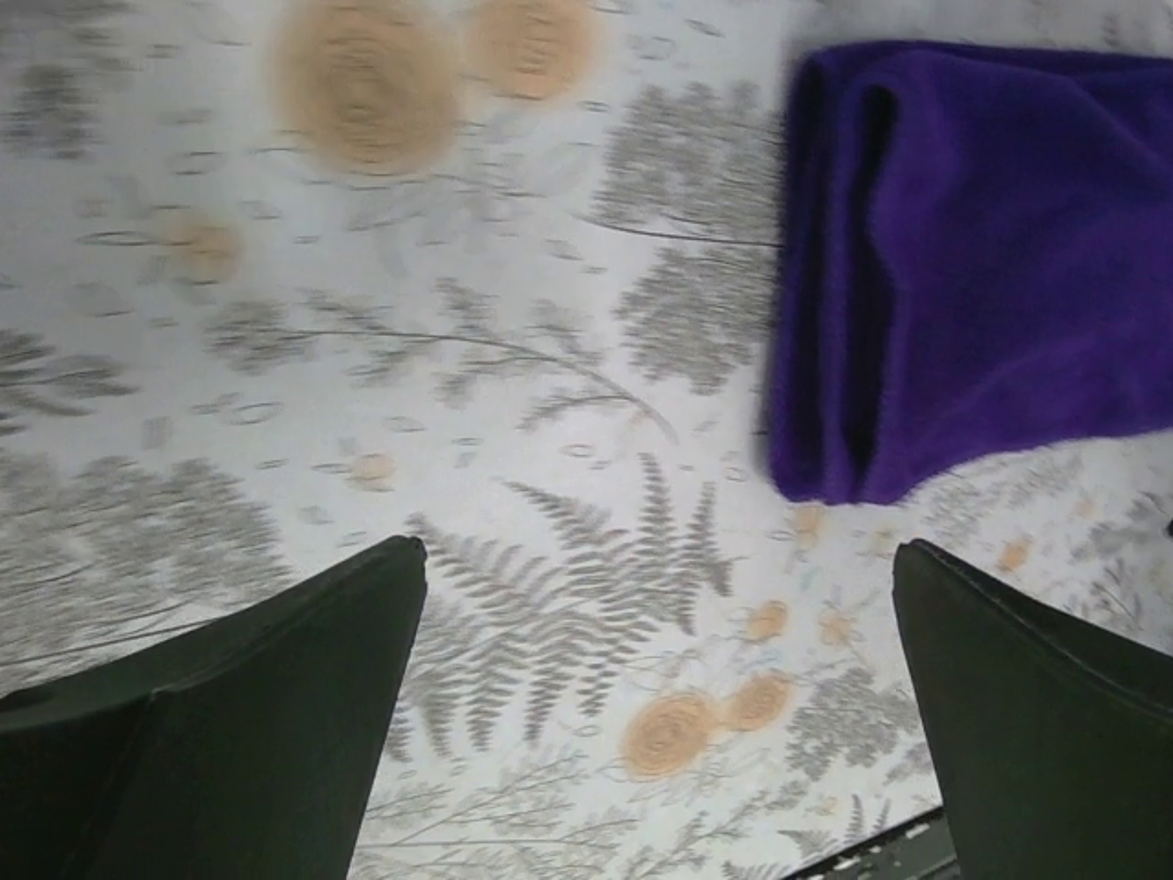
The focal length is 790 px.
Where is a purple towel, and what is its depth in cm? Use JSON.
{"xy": [1052, 202], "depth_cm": 28.1}
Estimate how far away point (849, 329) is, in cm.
25.3
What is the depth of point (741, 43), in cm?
21.3
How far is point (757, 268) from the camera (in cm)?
24.2
